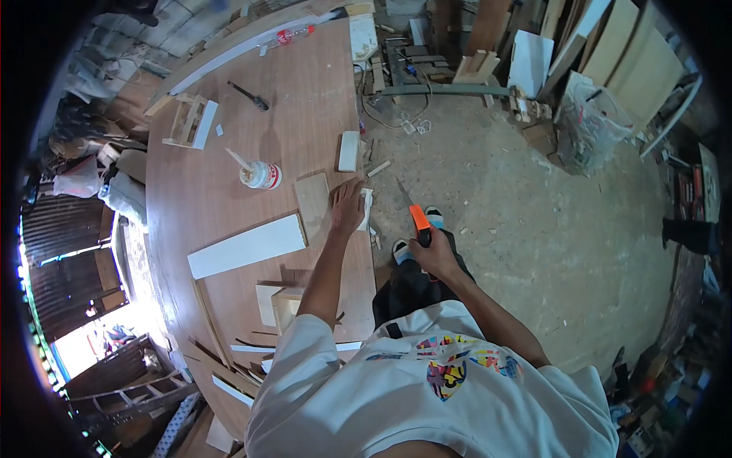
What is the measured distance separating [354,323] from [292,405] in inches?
21.50

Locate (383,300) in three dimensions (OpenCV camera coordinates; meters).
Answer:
(0.011, 0.159, 0.579)

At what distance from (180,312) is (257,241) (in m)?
0.746

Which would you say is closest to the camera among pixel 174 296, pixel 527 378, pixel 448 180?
pixel 527 378

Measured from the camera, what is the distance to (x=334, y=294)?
464 millimetres

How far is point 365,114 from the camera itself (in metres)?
1.356

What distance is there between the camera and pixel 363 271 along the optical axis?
691mm

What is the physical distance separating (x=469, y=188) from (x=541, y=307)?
1122 millimetres

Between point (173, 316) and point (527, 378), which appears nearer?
point (527, 378)

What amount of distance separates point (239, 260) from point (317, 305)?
19.80 inches

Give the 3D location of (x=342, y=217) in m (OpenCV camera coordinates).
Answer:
(-0.094, -0.049, 0.595)

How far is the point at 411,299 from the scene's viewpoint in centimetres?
53.9

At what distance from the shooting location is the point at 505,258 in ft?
4.686

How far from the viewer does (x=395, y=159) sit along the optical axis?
4.575 ft

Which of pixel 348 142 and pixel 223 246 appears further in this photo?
pixel 223 246

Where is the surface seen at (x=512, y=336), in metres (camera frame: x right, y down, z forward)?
(0.241, 0.179, 0.347)

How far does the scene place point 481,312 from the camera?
37.9 cm

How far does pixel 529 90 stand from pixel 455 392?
5.508 feet

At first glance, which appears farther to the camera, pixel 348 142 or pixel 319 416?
pixel 348 142

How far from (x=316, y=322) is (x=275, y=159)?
0.566m

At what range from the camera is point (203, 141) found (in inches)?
27.62

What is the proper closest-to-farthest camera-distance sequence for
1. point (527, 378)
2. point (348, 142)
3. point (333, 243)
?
point (527, 378) < point (333, 243) < point (348, 142)

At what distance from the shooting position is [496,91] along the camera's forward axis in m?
1.184
